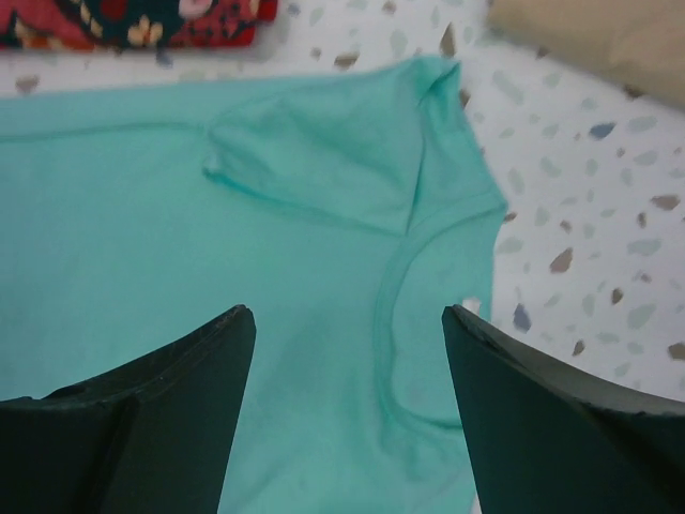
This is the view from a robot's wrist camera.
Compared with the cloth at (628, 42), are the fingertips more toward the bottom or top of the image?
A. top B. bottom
B.

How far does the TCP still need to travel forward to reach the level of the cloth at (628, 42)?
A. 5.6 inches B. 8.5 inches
B.

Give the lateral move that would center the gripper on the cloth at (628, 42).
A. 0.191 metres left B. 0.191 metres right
B.

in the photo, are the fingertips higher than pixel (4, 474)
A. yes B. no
A.

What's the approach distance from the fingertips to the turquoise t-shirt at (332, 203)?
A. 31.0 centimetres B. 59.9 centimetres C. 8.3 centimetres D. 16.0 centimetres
D.

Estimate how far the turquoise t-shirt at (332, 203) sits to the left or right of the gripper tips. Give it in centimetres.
1.3 centimetres left.

